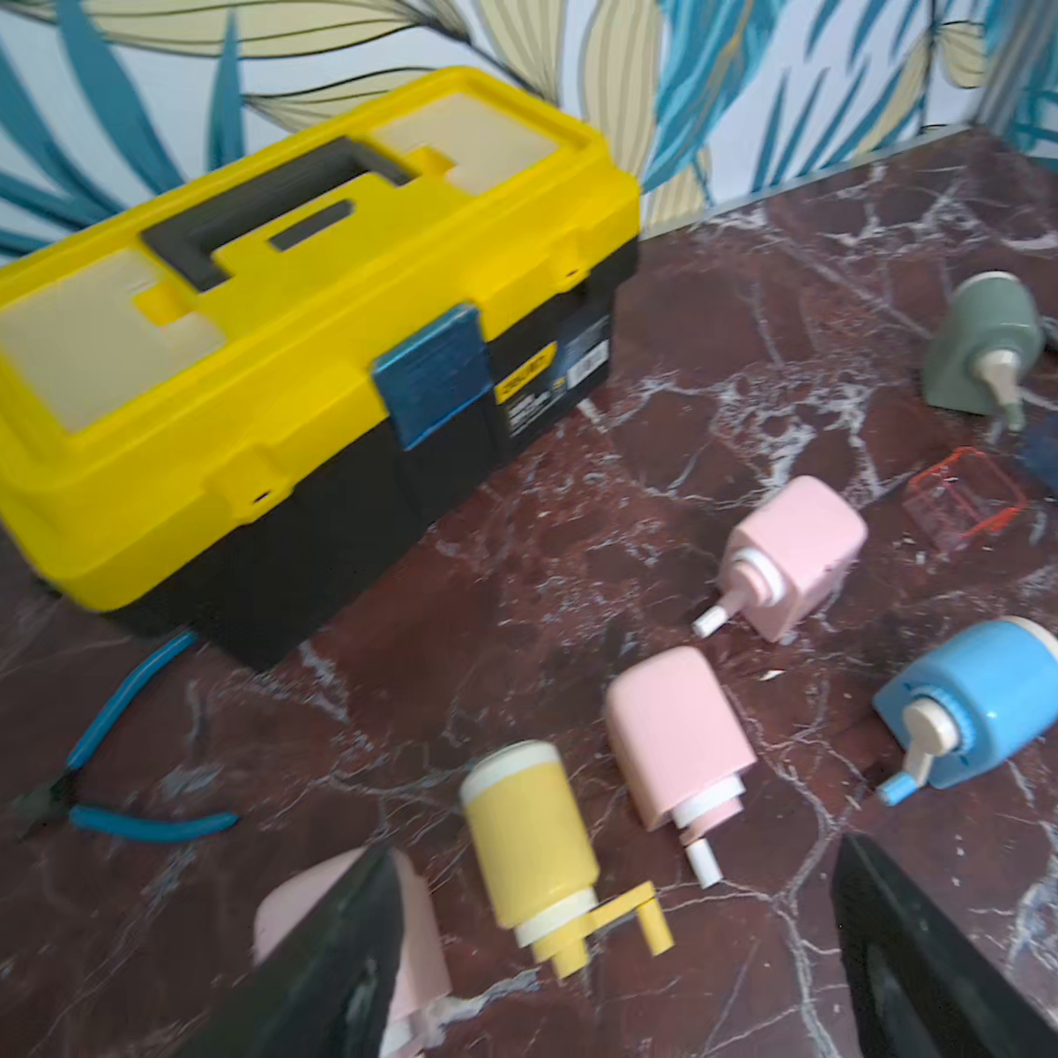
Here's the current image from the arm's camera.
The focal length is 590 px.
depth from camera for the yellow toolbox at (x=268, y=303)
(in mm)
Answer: Approximately 274 millimetres.
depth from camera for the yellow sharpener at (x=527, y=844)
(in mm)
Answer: Approximately 251 millimetres.
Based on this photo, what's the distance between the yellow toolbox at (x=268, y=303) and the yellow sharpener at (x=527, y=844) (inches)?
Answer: About 10.0 inches apart.
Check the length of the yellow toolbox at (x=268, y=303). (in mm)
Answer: It's about 347 millimetres long.
